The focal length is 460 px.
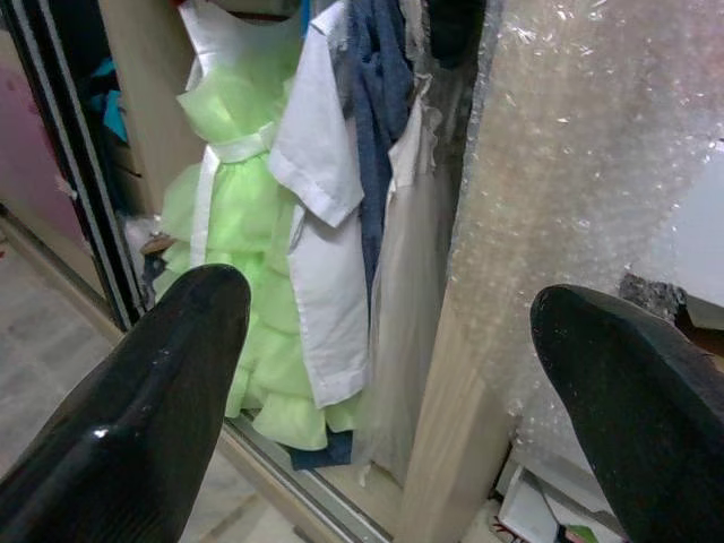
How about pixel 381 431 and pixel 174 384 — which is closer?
pixel 174 384

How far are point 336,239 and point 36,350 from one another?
91.6cm

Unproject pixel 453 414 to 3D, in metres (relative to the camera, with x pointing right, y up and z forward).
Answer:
(0.069, -0.114, 0.367)

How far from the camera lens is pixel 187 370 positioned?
6.7cm

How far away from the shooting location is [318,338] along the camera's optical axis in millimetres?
566

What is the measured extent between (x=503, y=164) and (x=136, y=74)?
82.4cm

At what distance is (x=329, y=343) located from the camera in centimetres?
57.1

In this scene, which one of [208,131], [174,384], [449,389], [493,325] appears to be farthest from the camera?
[208,131]

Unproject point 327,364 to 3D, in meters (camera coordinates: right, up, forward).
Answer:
(-0.048, -0.117, 0.578)

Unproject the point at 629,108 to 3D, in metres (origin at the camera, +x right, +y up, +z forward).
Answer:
(0.130, 0.080, 0.227)

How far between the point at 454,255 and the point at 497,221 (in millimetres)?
42

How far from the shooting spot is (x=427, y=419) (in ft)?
1.288

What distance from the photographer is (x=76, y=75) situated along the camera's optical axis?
0.787 m

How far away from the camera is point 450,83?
0.527 meters

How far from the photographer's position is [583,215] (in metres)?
0.256

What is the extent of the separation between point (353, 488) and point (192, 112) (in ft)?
2.058

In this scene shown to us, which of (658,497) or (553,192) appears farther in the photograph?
(553,192)

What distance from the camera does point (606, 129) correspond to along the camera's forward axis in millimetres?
228

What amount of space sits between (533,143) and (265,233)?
47.1 cm

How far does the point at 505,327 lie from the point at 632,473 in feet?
0.760

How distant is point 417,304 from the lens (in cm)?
59.1

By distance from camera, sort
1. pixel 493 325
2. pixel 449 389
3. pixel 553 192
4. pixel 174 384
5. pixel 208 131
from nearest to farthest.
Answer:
pixel 174 384 < pixel 553 192 < pixel 493 325 < pixel 449 389 < pixel 208 131

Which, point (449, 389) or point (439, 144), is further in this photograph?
point (439, 144)
